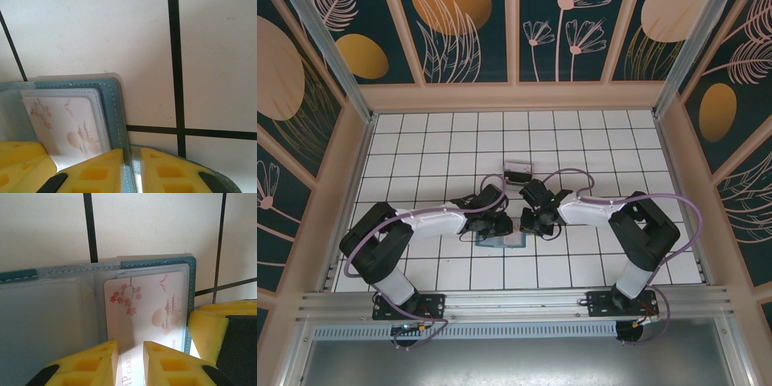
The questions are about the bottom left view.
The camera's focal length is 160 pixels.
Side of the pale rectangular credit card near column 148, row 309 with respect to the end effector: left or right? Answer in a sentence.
Relative to my fingers, the pale rectangular credit card near column 148, row 309 is on my right.
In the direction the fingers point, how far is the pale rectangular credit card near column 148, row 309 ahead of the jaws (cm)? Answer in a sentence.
Projected onto the approach axis, the distance from the fingertips to the pale rectangular credit card near column 148, row 309 comes to 2.0 cm.
